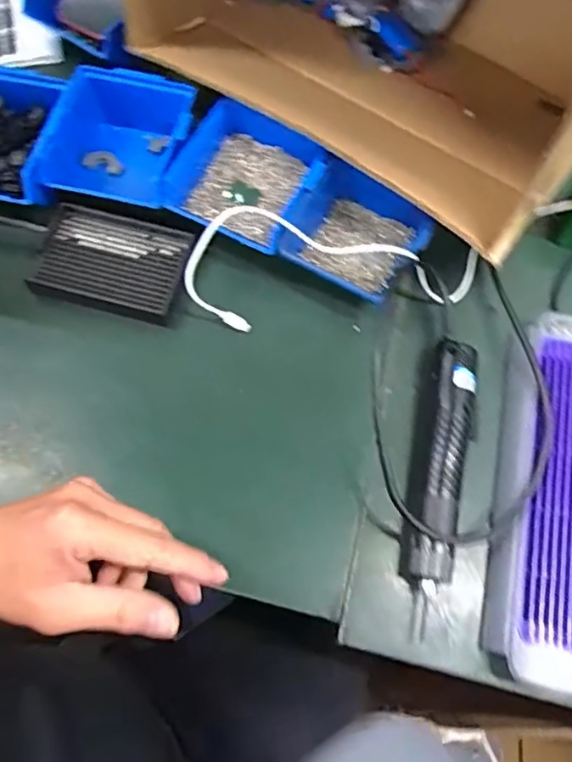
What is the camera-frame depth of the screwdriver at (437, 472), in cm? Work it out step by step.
Edge pixels: (456, 341), (413, 641)
Real size parallel to the image plane ≈ 24.7 cm
Apparent size = √((456 − 413)² + (641 − 341)²) = 303 px
Focal length ≈ 580 px
Depth = focal length × real size / apparent size = 580 × 24.7 / 303 = 47.3 cm
